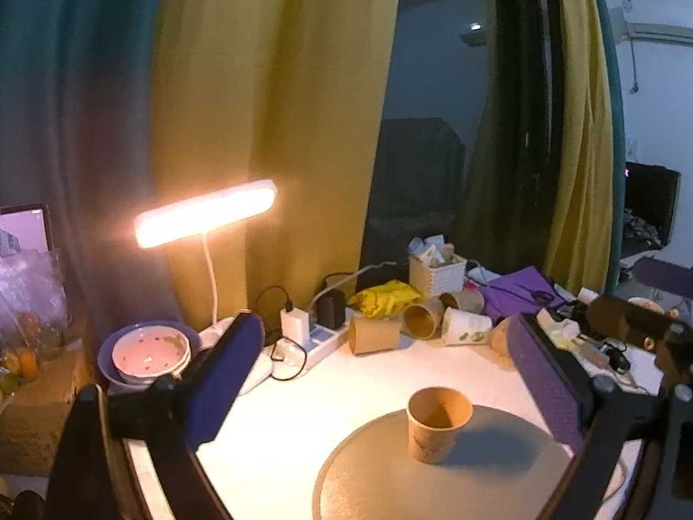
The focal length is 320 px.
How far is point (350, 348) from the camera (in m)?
0.542
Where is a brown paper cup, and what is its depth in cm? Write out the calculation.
Pixel: (423, 319)
Endpoints: (419, 302), (431, 338)
Span in the image = sqrt((431 - 419)^2 + (338 - 302)^2) = 38 px
True span ≈ 7.2 cm
Depth = focal length * true span / span in the image = 320 * 7.2 / 38 = 60.6 cm
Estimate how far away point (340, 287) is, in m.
0.595
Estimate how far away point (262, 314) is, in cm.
50.3
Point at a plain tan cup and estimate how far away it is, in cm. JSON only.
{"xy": [440, 412], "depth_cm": 33.8}
